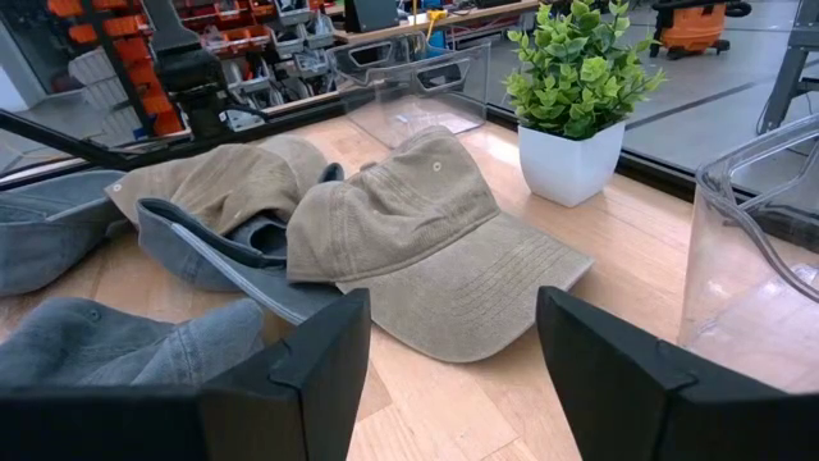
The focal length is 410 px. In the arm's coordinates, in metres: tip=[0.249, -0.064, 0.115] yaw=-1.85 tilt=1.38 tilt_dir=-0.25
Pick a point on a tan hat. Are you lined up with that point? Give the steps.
Tan hat: pixel (402, 231)
Going straight down, the gripper lands: below the picture
Offset right in the picture ≈ -0.027 m
Offset up in the picture ≈ 0.157 m
Picture right, in the arm's axes = (cos(yaw), sin(yaw)) = (cos(-1.85), sin(-1.85)) = (-0.276, -0.961)
Picture up, in the arm's axes = (-sin(yaw), cos(yaw)) = (0.961, -0.276)
Move = offset right × picture right + offset up × picture up = -0.027 × (-0.276, -0.961) + 0.157 × (0.961, -0.276) = (0.158, -0.017) m
Target = tip + move = (0.249, -0.064) + (0.158, -0.017) = (0.407, -0.081) m
Distance to move = √(0.158² + (-0.017)²) = 0.159 m
Lined up (within 0.02 m)? 0.159 ≥ 0.02, so no
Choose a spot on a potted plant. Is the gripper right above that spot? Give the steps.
Potted plant: pixel (579, 83)
Going straight down, the gripper lands: below the picture
Offset right in the picture ≈ 0.114 m
Offset up in the picture ≈ 0.233 m
Picture right, in the arm's axes = (cos(yaw), sin(yaw)) = (cos(-1.85), sin(-1.85)) = (-0.276, -0.961)
Picture up, in the arm's axes = (-sin(yaw), cos(yaw)) = (0.961, -0.276)
Move = offset right × picture right + offset up × picture up = 0.114 × (-0.276, -0.961) + 0.233 × (0.961, -0.276) = (0.192, -0.174) m
Target = tip + move = (0.249, -0.064) + (0.192, -0.174) = (0.441, -0.238) m
Distance to move = √(0.192² + (-0.174)²) = 0.259 m
Lined up (within 0.02 m)? 0.259 ≥ 0.02, so no
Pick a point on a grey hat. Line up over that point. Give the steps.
Grey hat: pixel (41, 254)
Going straight down, the gripper lands: below the picture
Offset right in the picture ≈ -0.361 m
Offset up in the picture ≈ 0.219 m
Picture right, in the arm's axes = (cos(yaw), sin(yaw)) = (cos(-1.85), sin(-1.85)) = (-0.276, -0.961)
Picture up, in the arm's axes = (-sin(yaw), cos(yaw)) = (0.961, -0.276)
Move = offset right × picture right + offset up × picture up = -0.361 × (-0.276, -0.961) + 0.219 × (0.961, -0.276) = (0.310, 0.286) m
Target = tip + move = (0.249, -0.064) + (0.310, 0.286) = (0.559, 0.222) m
Distance to move = √(0.310² + 0.286²) = 0.422 m
Lined up before the move (within 0.02 m)? 0.422 ≥ 0.02, so no
